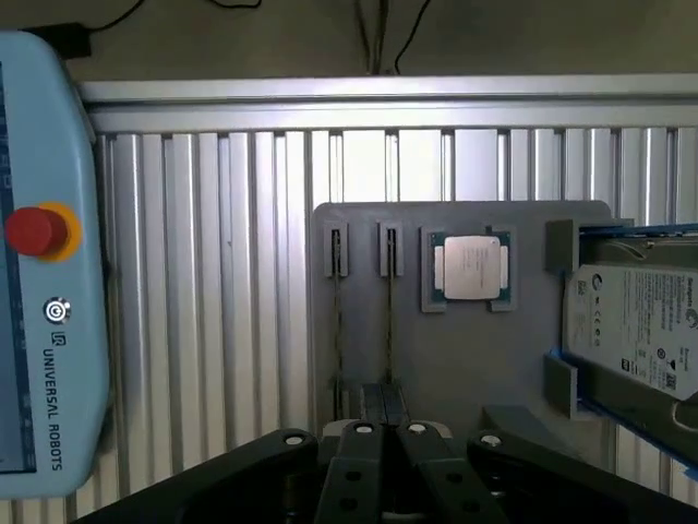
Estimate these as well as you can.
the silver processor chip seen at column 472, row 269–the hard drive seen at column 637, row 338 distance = 4 in
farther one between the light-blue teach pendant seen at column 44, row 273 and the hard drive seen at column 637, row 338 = the light-blue teach pendant
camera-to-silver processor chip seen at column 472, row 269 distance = 11 in
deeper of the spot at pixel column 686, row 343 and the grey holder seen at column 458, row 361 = the grey holder seen at column 458, row 361
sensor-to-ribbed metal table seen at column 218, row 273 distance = 12 in
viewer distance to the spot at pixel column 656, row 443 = 8 in
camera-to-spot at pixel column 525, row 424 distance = 11 in
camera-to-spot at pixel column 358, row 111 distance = 12 in
